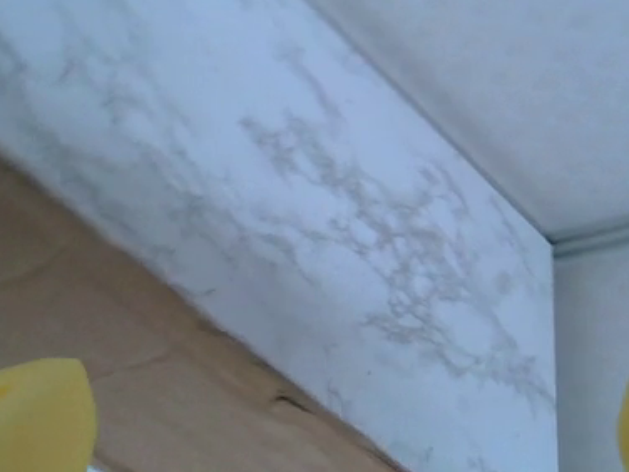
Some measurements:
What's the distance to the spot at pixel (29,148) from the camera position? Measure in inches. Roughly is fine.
The camera is 15 inches from the spot at pixel (29,148).
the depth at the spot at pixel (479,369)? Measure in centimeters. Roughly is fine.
I'd estimate 69 centimeters.
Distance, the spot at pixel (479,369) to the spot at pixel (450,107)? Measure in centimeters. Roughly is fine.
I'd say 30 centimeters.
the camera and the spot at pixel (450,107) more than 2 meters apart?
No
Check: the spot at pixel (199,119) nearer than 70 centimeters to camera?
Yes
